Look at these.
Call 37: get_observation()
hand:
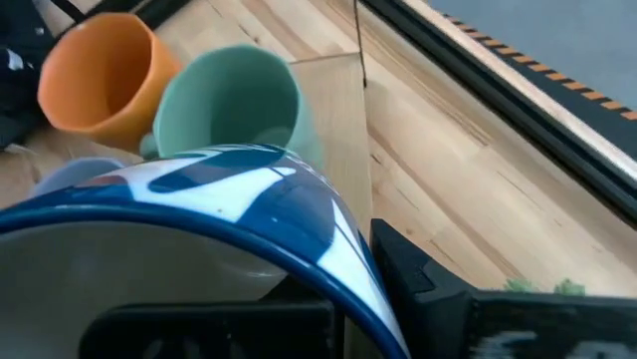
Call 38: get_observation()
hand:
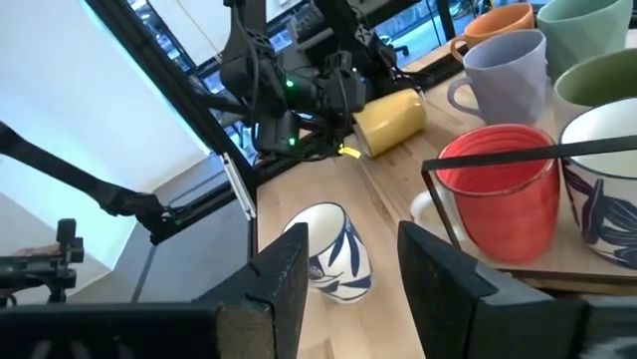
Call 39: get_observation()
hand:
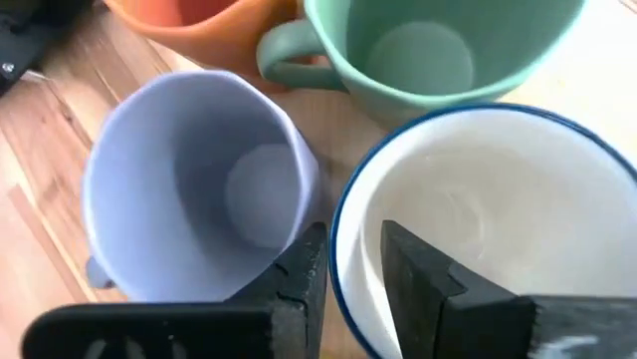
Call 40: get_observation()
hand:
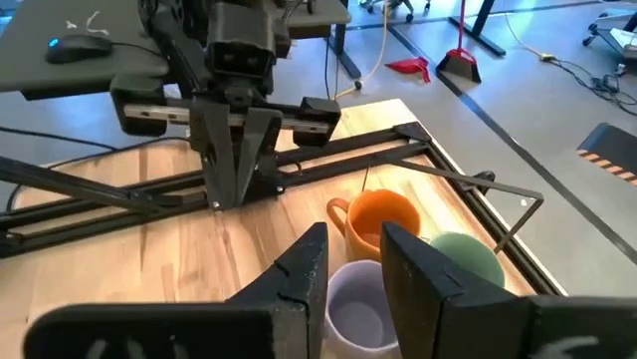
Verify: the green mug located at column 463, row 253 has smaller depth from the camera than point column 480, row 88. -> Yes.
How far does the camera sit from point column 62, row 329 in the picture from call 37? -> 8.6 centimeters.
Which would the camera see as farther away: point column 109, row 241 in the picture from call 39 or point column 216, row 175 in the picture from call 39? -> Point column 216, row 175 in the picture from call 39.
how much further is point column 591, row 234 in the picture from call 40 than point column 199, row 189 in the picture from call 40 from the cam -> 103.7 centimeters.
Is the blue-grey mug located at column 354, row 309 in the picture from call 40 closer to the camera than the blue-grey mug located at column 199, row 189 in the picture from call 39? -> No.
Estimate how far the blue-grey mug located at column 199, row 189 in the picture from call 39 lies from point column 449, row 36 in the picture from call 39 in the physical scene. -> 16.9 centimeters.
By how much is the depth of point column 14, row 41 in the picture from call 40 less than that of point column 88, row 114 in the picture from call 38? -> 230.0 centimeters.
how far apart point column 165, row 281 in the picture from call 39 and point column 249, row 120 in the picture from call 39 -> 8.1 centimeters.
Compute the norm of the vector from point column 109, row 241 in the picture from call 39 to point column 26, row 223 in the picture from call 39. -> 27.2 centimeters.
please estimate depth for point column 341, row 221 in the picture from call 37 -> 8.8 centimeters.
